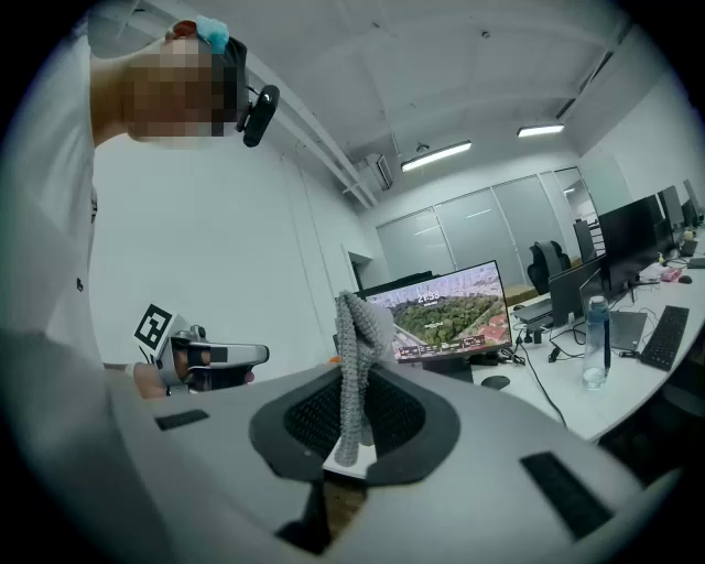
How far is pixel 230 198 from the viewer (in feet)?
2.769

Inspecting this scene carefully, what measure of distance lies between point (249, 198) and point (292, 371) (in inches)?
46.85

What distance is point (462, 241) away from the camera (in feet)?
8.661

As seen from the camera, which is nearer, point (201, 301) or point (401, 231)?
point (201, 301)

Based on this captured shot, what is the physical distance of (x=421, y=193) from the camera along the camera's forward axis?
2854 millimetres

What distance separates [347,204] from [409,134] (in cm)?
168.2

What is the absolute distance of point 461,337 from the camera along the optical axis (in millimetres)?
549

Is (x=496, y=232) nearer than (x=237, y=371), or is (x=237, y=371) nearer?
(x=237, y=371)

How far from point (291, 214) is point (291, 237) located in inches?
9.98

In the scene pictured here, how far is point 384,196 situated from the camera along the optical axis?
3.121 m

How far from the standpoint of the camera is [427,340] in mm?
612

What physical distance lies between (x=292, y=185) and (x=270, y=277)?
41.72 inches

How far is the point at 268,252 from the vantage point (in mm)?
1040

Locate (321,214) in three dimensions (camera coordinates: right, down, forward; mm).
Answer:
(-414, -792, 1874)

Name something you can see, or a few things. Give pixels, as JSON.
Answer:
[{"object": "grey cloth", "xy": [355, 332]}]

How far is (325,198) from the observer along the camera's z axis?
210.4 centimetres

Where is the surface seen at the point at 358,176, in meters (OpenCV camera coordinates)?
(0.035, -1.512, 2.188)

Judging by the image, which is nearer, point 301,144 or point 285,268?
point 285,268
